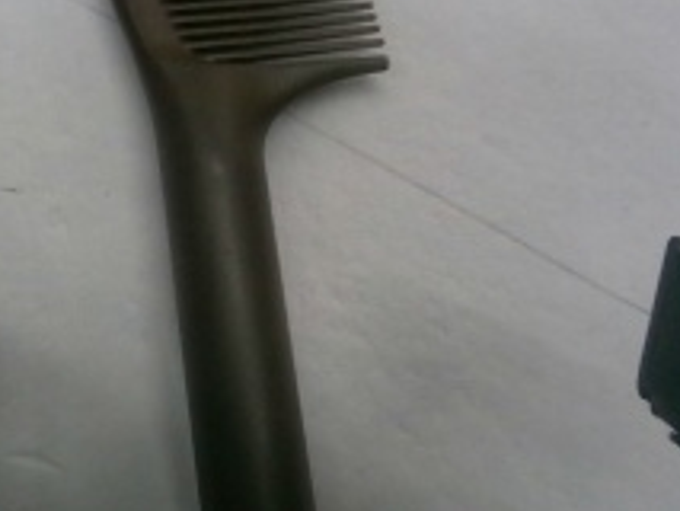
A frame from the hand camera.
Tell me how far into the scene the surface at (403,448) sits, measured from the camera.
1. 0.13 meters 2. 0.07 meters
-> 1
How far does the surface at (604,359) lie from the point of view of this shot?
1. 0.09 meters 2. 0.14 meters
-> 2
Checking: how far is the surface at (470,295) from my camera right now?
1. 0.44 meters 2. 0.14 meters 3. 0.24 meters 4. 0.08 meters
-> 2
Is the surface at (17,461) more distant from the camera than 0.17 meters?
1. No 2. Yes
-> 1
